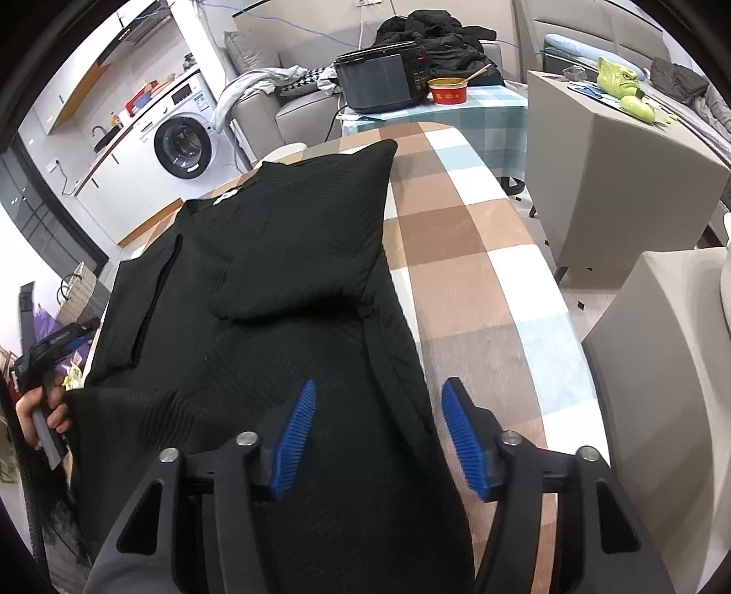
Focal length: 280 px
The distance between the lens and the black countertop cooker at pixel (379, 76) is 631 mm.
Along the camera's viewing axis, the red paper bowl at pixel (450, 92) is 606 mm out.
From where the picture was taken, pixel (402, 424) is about 142 mm away.
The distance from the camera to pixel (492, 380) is 153 mm.
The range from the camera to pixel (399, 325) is 171 mm.
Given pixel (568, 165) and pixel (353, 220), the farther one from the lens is pixel (568, 165).
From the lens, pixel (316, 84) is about 1183 mm away.
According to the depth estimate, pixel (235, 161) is 1540 mm from the camera.
